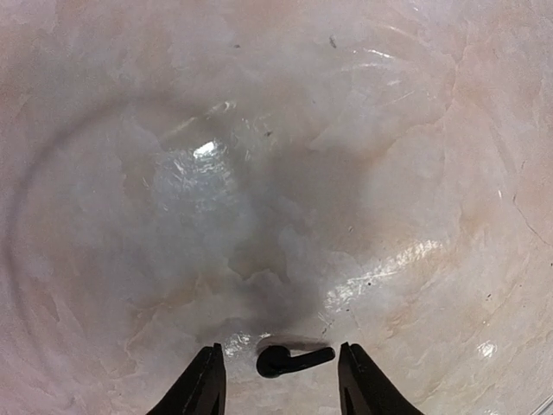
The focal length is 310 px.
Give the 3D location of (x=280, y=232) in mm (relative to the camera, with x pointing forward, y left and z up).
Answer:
(114, -1, -9)

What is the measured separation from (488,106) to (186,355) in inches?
7.01

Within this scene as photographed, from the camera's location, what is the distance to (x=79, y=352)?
4.51 inches

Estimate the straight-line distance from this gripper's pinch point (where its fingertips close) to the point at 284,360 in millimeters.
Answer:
30

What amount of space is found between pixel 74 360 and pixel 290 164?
14.0 cm

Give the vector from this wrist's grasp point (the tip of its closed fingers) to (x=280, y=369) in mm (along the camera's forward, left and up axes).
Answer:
(27, 0, -20)

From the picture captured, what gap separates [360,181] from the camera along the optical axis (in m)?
0.11

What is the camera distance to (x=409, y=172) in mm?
115

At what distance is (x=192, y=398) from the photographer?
62 mm

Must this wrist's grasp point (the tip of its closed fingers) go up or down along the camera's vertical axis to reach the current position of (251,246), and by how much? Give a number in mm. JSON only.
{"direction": "up", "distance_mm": 36}

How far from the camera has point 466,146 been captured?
4.55 inches

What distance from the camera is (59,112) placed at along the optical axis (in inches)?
4.01

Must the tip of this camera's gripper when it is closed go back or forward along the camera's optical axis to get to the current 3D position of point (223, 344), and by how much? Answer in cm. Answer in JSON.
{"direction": "forward", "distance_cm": 2.4}

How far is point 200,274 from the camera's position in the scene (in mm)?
114

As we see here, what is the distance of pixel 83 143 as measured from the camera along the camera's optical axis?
10.4cm

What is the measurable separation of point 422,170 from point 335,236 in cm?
4.5

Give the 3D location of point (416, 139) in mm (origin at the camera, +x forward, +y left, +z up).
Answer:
(114, -57, 28)

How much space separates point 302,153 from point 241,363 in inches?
3.58

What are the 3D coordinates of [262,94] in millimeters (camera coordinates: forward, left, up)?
(108, 6, 42)

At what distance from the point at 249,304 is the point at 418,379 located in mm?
98

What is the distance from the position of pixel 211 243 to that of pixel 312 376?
0.247 feet

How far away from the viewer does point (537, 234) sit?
0.12 m

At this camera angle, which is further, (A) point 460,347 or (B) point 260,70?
(A) point 460,347

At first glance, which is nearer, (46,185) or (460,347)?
(46,185)
